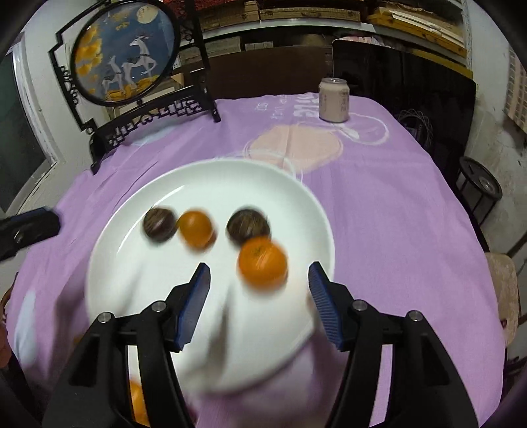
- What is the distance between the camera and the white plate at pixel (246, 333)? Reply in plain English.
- The white plate at pixel (246, 333) sits 13.8 centimetres from the camera.
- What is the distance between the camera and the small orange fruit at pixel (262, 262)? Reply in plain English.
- The small orange fruit at pixel (262, 262) sits 14.5 centimetres from the camera.
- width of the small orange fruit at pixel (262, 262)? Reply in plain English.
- The true width of the small orange fruit at pixel (262, 262) is 3.8 centimetres.
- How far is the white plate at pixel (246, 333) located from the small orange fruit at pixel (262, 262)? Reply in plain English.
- The white plate at pixel (246, 333) and the small orange fruit at pixel (262, 262) sit about 6.0 centimetres from each other.
